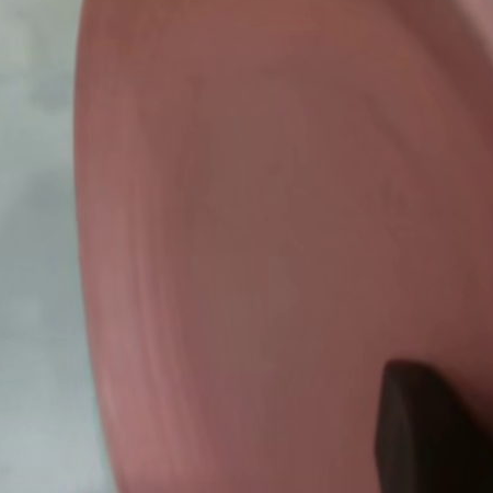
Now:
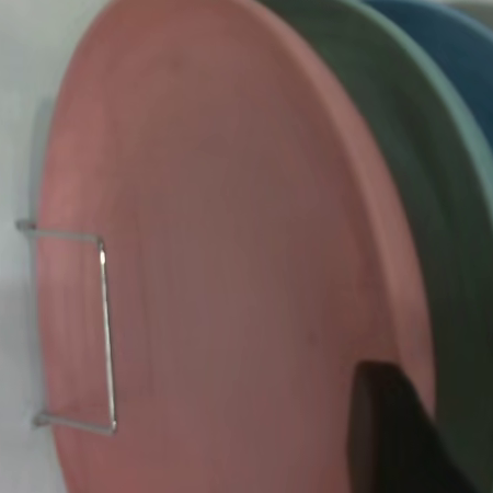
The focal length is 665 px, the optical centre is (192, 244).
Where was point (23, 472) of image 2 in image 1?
out of view
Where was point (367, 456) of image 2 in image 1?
on the gripper
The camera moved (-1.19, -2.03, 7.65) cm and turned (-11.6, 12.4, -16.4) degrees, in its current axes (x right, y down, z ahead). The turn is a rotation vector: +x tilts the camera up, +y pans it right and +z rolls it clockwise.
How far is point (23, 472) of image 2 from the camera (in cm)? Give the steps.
Same point in image 1: out of view, so can't triangulate
Depth: about 29.0 cm
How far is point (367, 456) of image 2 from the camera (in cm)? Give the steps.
Same point in image 1: it moves with the camera, so can't triangulate
Depth: about 11.0 cm
